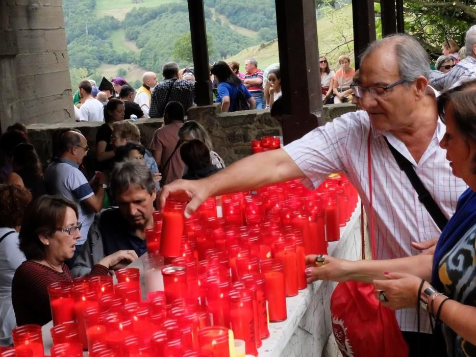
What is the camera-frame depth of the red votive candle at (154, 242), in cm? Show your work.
Edges: (153, 228), (153, 253)
Real size across the view ~ 12.3 cm
Apparent size = 253 - 228 = 25 px
Focal length ~ 630 px
Depth = focal length * real size / apparent size = 630 * 12.3 / 25 = 310.0 cm
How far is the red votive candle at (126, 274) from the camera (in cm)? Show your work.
Edges: (115, 275), (140, 275)
Real size across the view ~ 9.5 cm
Apparent size = 140 - 115 = 25 px
Depth = focal length * real size / apparent size = 630 * 9.5 / 25 = 239.4 cm
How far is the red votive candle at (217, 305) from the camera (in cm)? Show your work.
Edges: (216, 276), (216, 326)
Real size across the view ~ 17.0 cm
Apparent size = 326 - 276 = 50 px
Depth = focal length * real size / apparent size = 630 * 17.0 / 50 = 214.2 cm
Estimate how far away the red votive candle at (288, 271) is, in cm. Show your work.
Edges: (283, 248), (296, 295)
Real size across the view ~ 20.8 cm
Apparent size = sqrt((296 - 283)**2 + (295 - 248)**2) = 49 px
Depth = focal length * real size / apparent size = 630 * 20.8 / 49 = 267.4 cm
